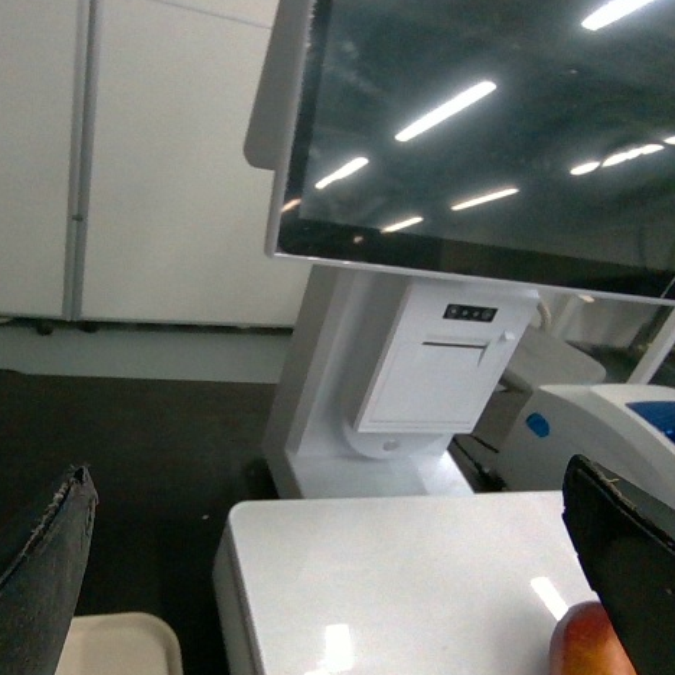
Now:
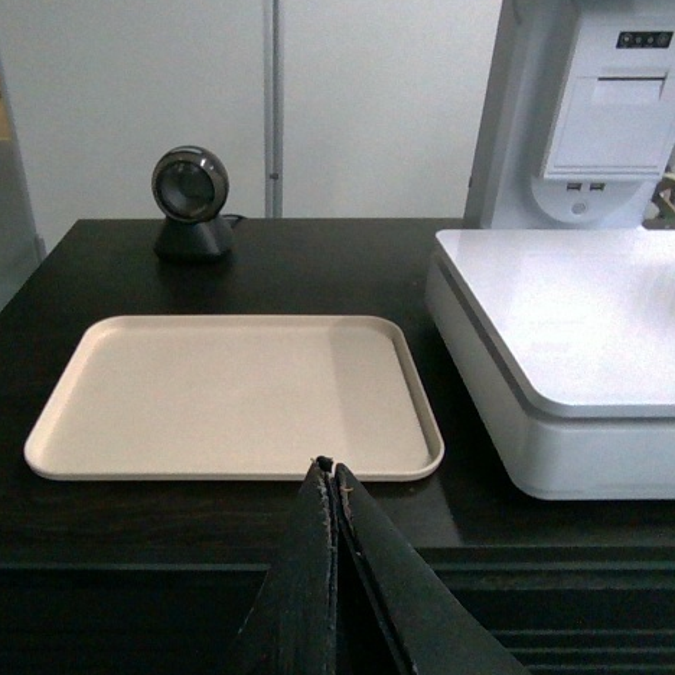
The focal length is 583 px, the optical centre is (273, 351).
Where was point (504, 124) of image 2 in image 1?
[318, 357]
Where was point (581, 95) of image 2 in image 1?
[404, 357]
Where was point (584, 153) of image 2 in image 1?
[401, 410]
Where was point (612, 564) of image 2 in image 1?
out of view
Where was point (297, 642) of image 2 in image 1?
on the gripper
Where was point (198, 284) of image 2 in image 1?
out of view
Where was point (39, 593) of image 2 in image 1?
out of view
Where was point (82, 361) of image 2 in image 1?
out of view
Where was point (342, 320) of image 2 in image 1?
[102, 621]
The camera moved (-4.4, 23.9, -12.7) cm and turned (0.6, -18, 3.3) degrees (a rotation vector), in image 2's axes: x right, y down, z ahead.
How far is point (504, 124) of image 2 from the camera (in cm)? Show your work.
Match in image 1: (318, 357)
Lens distortion: small
With the camera's turn undone = (318, 357) rotated by (-0.6, 18, -3.3) degrees = (514, 355)
Shift in y = 355 − 124 = 231 px
Pixels from centre = 355 − 351 = 4 px
Depth = (focal length × move down − pixels from centre × move ahead) / shift = (583 × 23.9 − 4 × (-12.7)) / 231 = (13933.7 − (-50.8)) / 231 = 13984.5 / 231 = 60.5 cm
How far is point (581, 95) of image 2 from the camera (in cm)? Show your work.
Match in image 1: (404, 357)
Lens distortion: small
With the camera's turn undone = (404, 357) rotated by (-0.6, 18, -3.3) degrees = (619, 350)
Shift in y = 350 − 95 = 255 px
Pixels from centre = 350 − 351 = -1 px
Depth = (focal length × move down − pixels from centre × move ahead) / shift = (583 × 23.9 − (-1) × (-12.7)) / 255 = (13933.7 − 12.7) / 255 = 13921 / 255 = 54.6 cm
